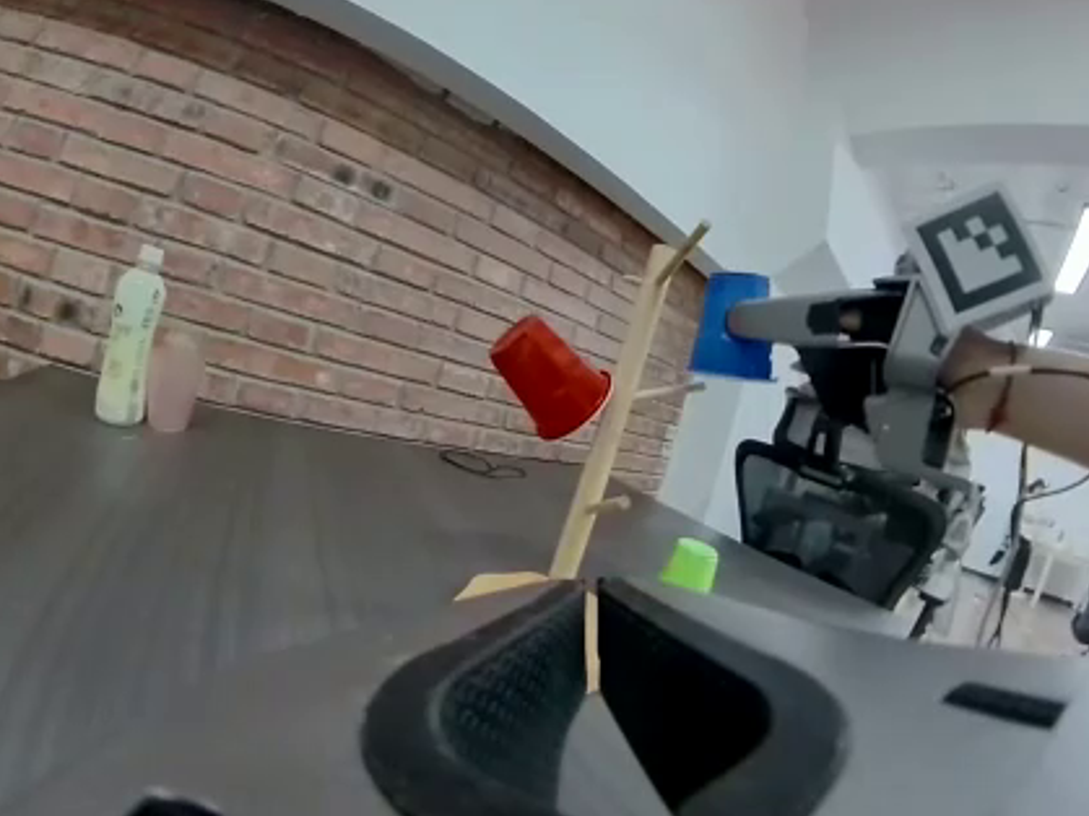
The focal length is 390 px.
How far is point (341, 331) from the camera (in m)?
0.640
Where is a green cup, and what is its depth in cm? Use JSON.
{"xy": [692, 567], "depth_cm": 38.9}
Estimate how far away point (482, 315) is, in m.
0.812
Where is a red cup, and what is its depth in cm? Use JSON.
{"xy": [547, 378], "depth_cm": 26.7}
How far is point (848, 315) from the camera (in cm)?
20.2
